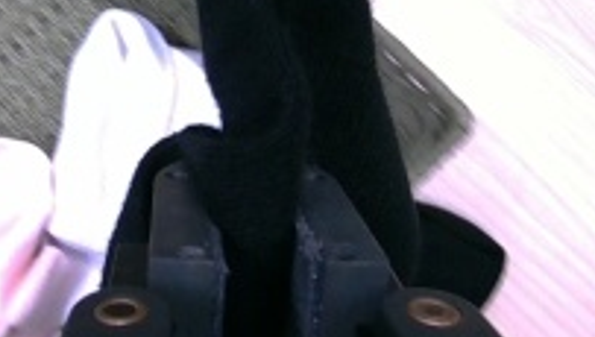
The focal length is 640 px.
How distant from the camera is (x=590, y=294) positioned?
367 mm

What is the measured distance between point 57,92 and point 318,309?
29.3 centimetres

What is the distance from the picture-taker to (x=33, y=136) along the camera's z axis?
330mm

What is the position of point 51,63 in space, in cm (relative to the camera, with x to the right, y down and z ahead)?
(-13.6, -5.9, 33.6)

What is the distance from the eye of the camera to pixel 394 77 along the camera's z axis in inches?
9.79

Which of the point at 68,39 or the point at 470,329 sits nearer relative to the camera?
the point at 470,329

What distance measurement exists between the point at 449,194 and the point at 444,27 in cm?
9.3

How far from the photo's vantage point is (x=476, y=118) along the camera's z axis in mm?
370

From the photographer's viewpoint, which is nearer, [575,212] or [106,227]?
[106,227]

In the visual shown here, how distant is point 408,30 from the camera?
0.370 metres

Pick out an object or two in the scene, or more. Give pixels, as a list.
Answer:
- cloth [282, 39]

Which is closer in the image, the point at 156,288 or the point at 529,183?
the point at 156,288

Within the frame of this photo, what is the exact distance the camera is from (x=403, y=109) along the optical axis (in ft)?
0.859

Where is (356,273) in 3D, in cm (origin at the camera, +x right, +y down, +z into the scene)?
(0.7, 1.3, 8.0)

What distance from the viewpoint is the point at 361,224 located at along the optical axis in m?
0.090

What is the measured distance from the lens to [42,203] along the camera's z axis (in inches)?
11.65

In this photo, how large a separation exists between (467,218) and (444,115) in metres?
0.133

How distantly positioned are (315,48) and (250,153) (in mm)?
38
